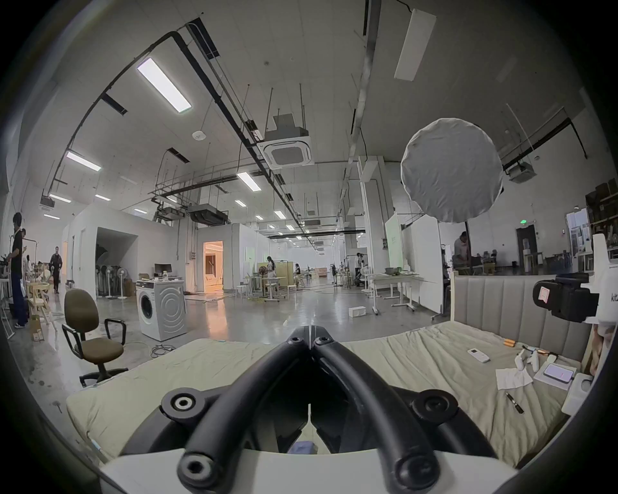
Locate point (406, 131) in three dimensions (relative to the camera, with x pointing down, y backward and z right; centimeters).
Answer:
(-381.8, -465.7, 316.0)

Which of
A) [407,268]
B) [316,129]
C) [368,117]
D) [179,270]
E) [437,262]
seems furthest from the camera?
[179,270]

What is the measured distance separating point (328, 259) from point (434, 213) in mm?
6931

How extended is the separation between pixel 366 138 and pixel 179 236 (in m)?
8.220

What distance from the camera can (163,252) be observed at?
5.915 metres

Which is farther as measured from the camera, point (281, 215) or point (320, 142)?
point (281, 215)

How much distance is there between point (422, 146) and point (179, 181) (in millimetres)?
8529

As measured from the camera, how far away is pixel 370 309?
3.719 m

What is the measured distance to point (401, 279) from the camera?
10.822ft

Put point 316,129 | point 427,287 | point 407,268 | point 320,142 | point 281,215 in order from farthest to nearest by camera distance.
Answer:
point 281,215, point 320,142, point 316,129, point 407,268, point 427,287

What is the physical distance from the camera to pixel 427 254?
114.66 inches

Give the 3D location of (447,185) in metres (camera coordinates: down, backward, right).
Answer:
(-0.470, -1.073, 1.037)

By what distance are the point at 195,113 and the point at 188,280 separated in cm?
610.4

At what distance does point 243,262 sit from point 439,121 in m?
7.494

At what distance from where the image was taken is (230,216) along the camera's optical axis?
7.925m

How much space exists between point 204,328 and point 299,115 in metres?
5.709

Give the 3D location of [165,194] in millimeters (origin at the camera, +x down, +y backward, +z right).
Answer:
(-1888, -4981, -5026)

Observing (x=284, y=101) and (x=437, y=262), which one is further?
(x=284, y=101)

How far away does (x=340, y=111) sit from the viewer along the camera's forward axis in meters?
4.238

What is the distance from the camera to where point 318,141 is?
219.61 inches

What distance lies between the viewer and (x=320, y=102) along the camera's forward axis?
3928 mm

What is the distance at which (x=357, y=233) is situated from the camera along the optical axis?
26.389 ft

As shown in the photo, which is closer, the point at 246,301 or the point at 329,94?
the point at 329,94
